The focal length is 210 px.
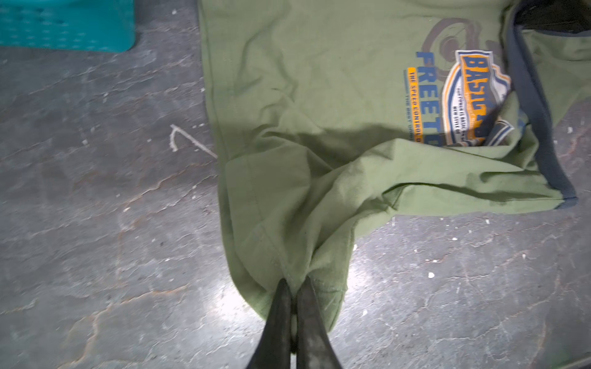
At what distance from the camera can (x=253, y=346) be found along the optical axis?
21.6 centimetres

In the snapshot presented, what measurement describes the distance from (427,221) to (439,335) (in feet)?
0.441

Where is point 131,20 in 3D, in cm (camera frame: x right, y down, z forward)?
(-14.7, -13.3, 18.5)

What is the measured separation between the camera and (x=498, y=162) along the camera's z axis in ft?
0.812

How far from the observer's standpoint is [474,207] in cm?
25.1

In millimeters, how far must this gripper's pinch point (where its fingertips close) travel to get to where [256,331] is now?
164

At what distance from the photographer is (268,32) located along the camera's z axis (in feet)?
0.736

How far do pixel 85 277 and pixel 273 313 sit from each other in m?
0.224

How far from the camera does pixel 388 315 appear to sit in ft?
0.814

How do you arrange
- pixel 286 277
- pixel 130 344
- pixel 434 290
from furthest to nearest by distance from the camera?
pixel 434 290
pixel 130 344
pixel 286 277

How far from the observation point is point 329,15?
0.241 m

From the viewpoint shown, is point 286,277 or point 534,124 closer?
point 286,277

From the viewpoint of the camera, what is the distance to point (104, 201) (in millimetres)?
197

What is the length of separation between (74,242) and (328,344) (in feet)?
0.819

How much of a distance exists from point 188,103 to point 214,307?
0.653 feet

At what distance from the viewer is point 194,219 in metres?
0.211

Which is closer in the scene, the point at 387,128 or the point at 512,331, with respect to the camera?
the point at 387,128

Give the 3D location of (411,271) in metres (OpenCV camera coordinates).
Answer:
(0.146, 0.108, 0.257)

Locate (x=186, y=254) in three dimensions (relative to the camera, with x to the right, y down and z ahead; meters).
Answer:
(-0.110, 0.072, 0.208)

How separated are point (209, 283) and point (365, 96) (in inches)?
10.25

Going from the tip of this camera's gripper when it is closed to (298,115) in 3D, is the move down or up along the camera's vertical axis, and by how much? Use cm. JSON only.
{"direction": "up", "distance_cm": 11.6}

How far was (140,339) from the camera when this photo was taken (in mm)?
196

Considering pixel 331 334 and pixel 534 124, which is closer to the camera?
pixel 331 334

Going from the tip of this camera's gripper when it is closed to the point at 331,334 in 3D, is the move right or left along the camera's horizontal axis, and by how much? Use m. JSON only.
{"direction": "right", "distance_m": 0.043}

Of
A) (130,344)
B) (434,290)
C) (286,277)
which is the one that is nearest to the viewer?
(286,277)

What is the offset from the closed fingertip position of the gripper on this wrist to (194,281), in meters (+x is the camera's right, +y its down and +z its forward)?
(-0.101, 0.046, 0.114)

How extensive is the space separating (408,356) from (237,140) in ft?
1.025
